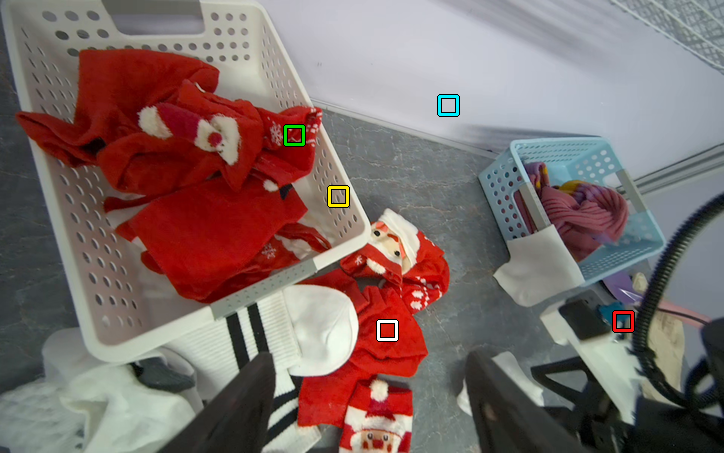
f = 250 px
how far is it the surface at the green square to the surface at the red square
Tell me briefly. Somewhere around 0.330 m.
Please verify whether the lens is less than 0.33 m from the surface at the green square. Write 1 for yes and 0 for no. 1
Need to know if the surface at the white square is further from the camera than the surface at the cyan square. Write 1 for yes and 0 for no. 0
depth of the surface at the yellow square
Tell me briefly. The surface at the yellow square sits about 0.272 m away.
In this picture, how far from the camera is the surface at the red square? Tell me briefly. Close to 0.211 m.
